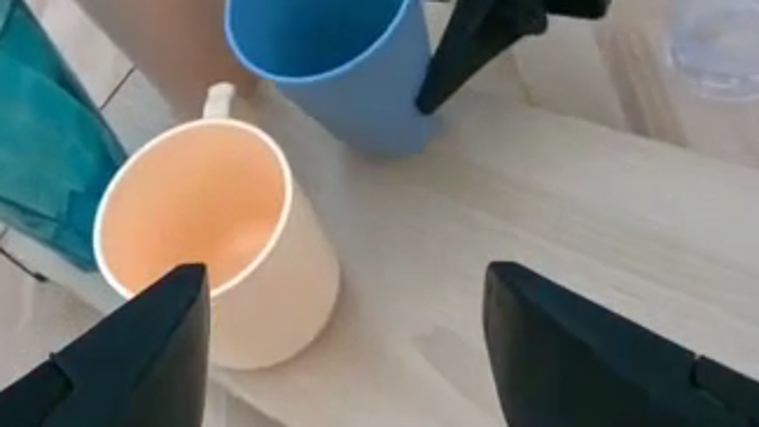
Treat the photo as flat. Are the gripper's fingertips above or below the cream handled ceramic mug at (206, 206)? The gripper's fingertips appear below the cream handled ceramic mug at (206, 206) in the photo.
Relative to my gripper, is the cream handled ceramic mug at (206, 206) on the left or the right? My answer: left.
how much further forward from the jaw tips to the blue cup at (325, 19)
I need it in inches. Looks like 10.1 in.
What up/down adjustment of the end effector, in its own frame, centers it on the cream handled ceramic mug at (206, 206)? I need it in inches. Go 3.0 in down.
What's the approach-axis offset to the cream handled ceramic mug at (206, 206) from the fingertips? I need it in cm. The cream handled ceramic mug at (206, 206): 22.1 cm.
